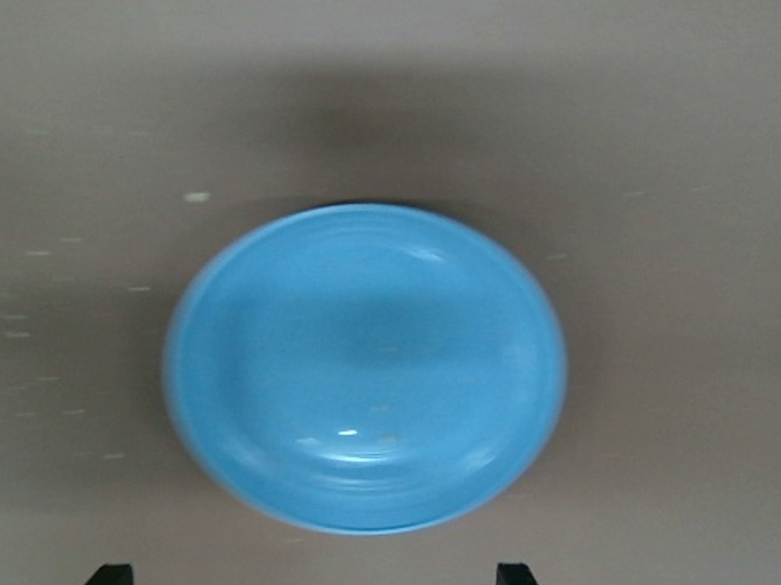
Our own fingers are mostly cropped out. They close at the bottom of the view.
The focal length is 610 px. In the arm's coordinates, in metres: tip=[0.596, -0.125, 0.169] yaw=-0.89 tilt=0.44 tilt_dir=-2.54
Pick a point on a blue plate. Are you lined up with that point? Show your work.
Blue plate: pixel (367, 358)
Spot straight below the gripper: (346, 297)
Error right in the image ≈ 0.011 m
Error up in the image ≈ -0.036 m
Image right, in the arm's axes = (cos(yaw), sin(yaw)) = (cos(-0.89), sin(-0.89)) = (0.629, -0.777)
Image up, in the arm's axes = (-sin(yaw), cos(yaw)) = (0.777, 0.629)
Move = error right * image right + error up * image up = 0.011 * (0.629, -0.777) + (-0.036) * (0.777, 0.629) = (-0.021, -0.031) m
Target = tip + move = (0.596, -0.125) + (-0.021, -0.031) = (0.575, -0.156) m
Length of the move = sqrt((-0.021)^2 + (-0.031)^2) = 0.037 m
Lined up (within 0.02 m)? 0.037 >= 0.02, so no
